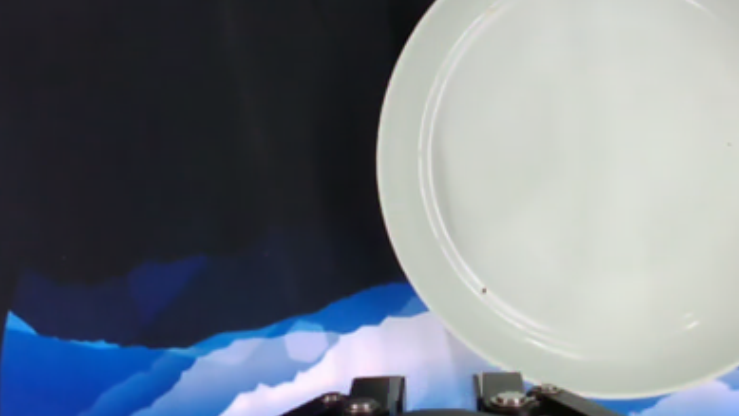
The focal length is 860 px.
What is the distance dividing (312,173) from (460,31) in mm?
91

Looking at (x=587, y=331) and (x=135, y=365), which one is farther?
(x=135, y=365)

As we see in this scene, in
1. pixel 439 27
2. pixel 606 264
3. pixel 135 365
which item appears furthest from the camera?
pixel 135 365

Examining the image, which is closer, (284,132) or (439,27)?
(439,27)

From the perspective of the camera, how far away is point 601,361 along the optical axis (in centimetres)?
36.5

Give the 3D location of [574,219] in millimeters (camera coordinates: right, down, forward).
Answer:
(90, 5, 373)

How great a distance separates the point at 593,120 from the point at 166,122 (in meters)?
0.188

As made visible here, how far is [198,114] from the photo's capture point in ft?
1.262

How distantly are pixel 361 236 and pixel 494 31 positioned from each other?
0.107 metres

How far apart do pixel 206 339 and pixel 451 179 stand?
5.15 inches

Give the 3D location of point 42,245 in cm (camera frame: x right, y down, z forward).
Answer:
(-14.4, 1.6, 39.5)

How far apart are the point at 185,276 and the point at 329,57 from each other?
11.6 cm

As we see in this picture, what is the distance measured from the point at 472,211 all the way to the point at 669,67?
0.350 feet

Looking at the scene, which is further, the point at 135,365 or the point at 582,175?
the point at 135,365

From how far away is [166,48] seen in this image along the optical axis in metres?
0.383

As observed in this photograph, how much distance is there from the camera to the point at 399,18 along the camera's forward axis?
14.70 inches

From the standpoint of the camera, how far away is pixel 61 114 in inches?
15.32

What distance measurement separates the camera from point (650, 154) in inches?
14.45

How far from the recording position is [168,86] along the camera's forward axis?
38.4 cm

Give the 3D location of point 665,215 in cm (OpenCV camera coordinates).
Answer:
(13.0, 0.4, 36.9)

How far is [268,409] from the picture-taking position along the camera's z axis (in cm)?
39.5

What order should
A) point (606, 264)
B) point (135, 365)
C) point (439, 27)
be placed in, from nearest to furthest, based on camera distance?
point (439, 27), point (606, 264), point (135, 365)

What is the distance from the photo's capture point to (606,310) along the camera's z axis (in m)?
0.374
